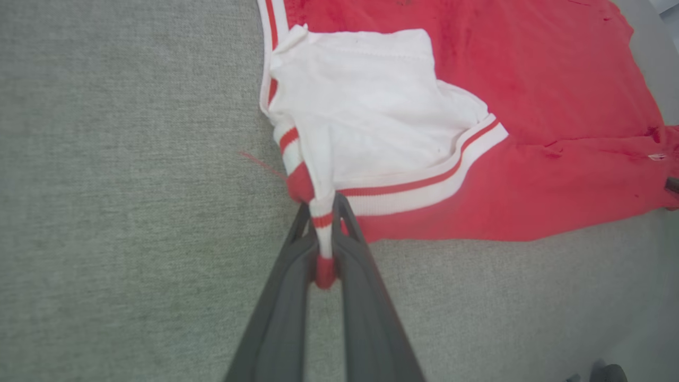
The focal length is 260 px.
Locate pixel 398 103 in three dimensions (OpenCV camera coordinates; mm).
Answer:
(31, -40, 133)

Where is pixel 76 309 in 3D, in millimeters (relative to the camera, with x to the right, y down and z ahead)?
(-111, 54, 104)

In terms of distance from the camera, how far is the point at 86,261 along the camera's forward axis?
10.8 centimetres

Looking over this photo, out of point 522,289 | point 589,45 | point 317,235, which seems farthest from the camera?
point 589,45

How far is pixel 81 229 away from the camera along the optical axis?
110 millimetres

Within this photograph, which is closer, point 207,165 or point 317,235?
point 317,235

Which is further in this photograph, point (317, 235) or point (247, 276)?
point (247, 276)

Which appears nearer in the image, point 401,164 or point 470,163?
point 401,164

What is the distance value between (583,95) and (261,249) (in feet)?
1.01

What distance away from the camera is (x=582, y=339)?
0.673 ft

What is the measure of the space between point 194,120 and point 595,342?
353mm

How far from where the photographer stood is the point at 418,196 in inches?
4.76

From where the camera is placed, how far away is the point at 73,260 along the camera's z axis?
0.11 meters

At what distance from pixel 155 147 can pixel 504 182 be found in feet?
0.69

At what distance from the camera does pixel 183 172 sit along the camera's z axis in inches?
4.94

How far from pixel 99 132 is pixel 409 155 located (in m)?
0.15

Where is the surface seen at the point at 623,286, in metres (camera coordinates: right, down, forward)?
(0.264, 0.097, 0.225)

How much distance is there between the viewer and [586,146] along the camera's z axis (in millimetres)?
208

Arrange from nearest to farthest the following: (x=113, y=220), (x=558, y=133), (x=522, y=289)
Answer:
1. (x=113, y=220)
2. (x=522, y=289)
3. (x=558, y=133)

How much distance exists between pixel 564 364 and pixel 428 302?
15.3 cm

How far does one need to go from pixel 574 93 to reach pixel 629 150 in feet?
0.23

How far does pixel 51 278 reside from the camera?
0.339 feet

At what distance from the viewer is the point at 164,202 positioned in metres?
0.12
